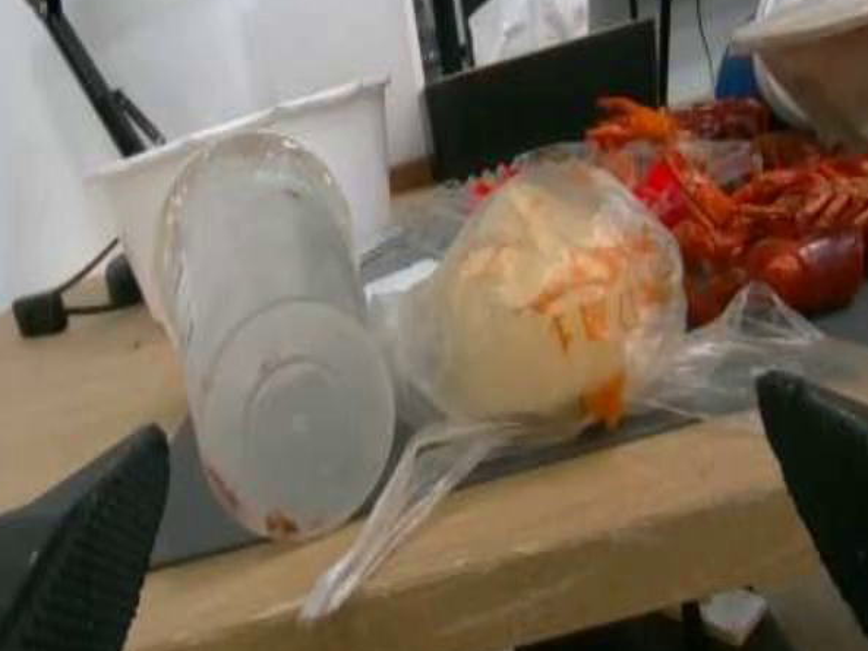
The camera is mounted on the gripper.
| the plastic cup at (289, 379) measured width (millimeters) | 53 |
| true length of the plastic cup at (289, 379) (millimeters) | 139 |
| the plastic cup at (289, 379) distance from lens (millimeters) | 195 |
